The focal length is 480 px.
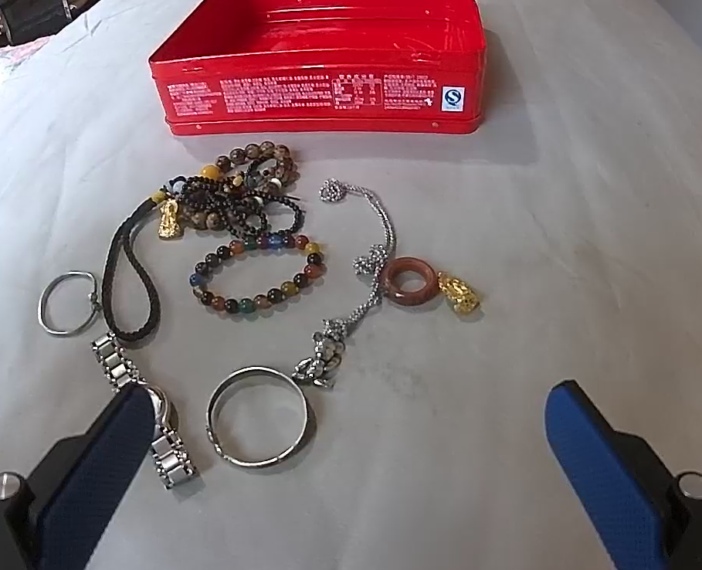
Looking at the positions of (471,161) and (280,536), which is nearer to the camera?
(280,536)

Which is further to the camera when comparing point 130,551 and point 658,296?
point 658,296

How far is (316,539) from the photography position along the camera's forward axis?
176 mm

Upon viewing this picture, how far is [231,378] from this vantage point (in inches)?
8.71

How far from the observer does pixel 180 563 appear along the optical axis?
168 millimetres

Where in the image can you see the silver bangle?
(259, 416)

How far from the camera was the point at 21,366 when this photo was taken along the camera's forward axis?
0.23 metres

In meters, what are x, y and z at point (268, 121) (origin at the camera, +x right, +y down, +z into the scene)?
(-0.062, -0.121, 0.336)

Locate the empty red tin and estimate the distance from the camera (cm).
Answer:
(327, 59), 29.0 cm

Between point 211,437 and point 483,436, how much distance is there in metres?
0.12

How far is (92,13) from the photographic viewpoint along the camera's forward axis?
0.61m

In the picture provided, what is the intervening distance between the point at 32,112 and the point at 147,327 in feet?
1.22

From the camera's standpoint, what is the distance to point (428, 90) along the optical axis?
0.994 feet

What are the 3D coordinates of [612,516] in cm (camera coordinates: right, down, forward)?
(4.9, 4.5, 7.2)

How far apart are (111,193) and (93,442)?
283mm

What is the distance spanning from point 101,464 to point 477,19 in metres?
0.36

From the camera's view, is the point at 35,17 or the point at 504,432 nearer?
the point at 504,432

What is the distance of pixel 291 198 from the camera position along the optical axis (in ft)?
0.94

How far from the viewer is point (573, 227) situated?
10.58 inches
